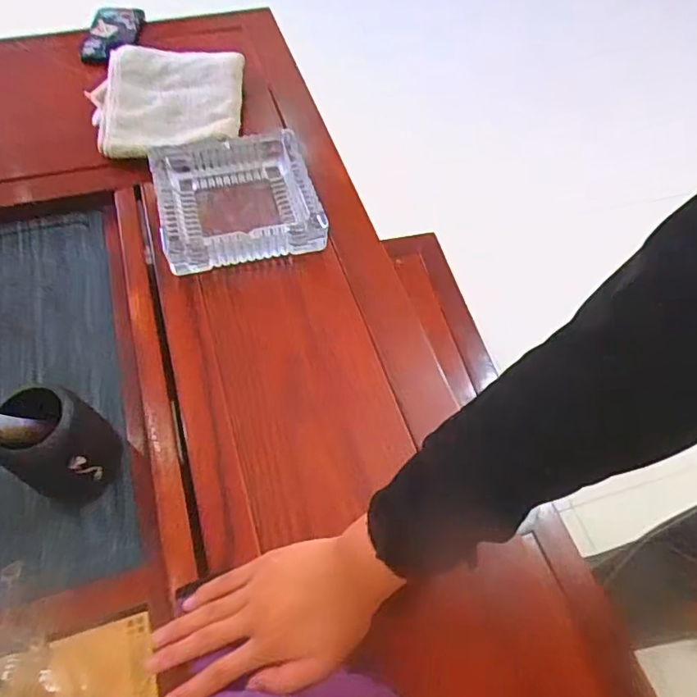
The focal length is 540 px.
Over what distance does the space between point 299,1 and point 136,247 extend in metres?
0.603

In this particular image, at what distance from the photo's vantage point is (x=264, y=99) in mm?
809

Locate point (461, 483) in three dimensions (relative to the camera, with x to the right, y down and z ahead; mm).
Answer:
(68, 82, 326)

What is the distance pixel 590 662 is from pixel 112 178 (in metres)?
0.739

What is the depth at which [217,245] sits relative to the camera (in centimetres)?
58.8

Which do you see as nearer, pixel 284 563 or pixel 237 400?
pixel 284 563

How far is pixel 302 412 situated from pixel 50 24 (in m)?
1.133

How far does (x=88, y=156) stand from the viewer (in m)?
0.746

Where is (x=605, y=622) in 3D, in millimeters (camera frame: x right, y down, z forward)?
(202, 215, 423)

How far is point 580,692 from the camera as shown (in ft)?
1.313

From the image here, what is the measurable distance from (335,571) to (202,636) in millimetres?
108

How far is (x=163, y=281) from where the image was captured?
0.592m

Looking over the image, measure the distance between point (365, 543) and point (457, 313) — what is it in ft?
2.213

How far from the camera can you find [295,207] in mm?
639

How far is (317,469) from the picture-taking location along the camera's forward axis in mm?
486

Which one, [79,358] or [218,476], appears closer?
[218,476]

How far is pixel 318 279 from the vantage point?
0.623 metres

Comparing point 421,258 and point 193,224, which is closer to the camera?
point 193,224

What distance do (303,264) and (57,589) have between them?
39.2 cm

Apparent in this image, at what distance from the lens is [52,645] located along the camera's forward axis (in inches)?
16.19

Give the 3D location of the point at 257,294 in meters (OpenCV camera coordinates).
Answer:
(-0.101, -0.060, 0.598)

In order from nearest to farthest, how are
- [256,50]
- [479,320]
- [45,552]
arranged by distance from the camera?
[45,552] < [256,50] < [479,320]

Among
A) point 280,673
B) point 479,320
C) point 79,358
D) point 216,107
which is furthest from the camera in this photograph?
point 479,320
